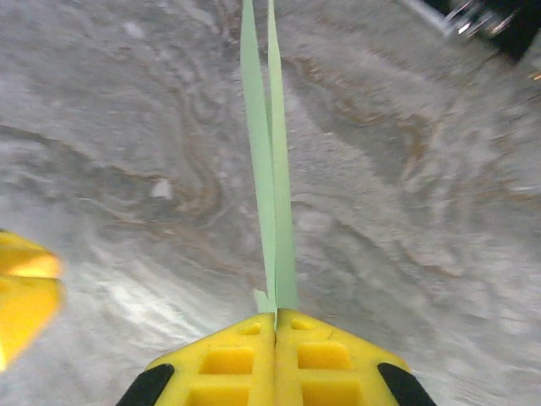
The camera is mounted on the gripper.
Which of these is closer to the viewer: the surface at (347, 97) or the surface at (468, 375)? The surface at (468, 375)
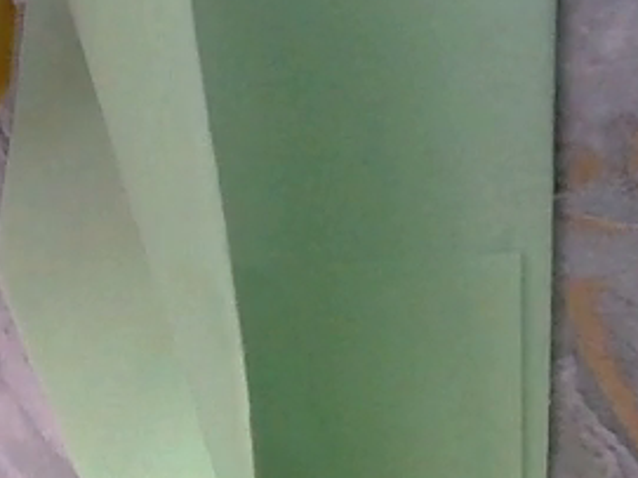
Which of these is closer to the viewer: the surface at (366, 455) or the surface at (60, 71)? The surface at (366, 455)
